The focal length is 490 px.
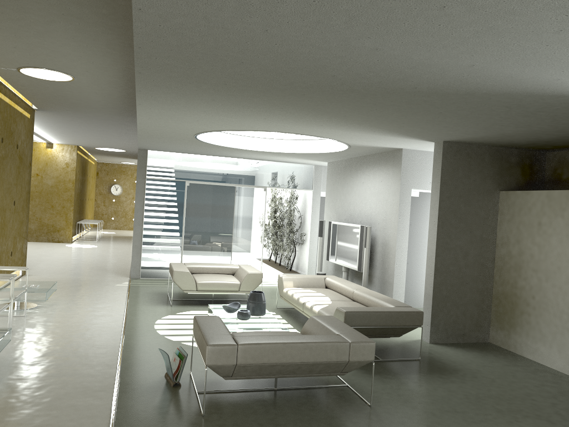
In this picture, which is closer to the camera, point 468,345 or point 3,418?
point 3,418

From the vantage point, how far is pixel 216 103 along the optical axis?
5026 mm

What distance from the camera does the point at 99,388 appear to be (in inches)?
170

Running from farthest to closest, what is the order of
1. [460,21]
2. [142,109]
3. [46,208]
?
[46,208]
[142,109]
[460,21]

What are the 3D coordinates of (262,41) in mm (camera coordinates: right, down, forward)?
(-135, -1055, 3032)

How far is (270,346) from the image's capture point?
4.02 m

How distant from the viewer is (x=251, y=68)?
3.65 m

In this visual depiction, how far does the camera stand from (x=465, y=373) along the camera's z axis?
17.7 ft

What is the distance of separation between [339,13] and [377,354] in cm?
442

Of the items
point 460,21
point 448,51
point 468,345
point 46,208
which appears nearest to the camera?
point 460,21

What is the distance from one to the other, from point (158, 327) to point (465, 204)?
4.42 meters

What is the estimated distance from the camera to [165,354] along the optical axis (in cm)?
453

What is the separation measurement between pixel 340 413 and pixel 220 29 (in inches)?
123

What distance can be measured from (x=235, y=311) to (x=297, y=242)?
18.0 ft

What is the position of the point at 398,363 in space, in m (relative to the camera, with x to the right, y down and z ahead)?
(1.29, 1.71, 5.61)

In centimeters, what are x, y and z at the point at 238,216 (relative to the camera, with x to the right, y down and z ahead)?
(-101, 6, 1085)

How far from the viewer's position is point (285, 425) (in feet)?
12.6

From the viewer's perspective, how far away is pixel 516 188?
688 cm

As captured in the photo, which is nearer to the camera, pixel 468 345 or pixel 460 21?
pixel 460 21

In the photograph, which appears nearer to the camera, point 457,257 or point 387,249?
point 457,257

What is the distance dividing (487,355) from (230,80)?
4646mm

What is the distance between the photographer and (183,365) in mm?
4519

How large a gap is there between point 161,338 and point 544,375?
14.5 feet
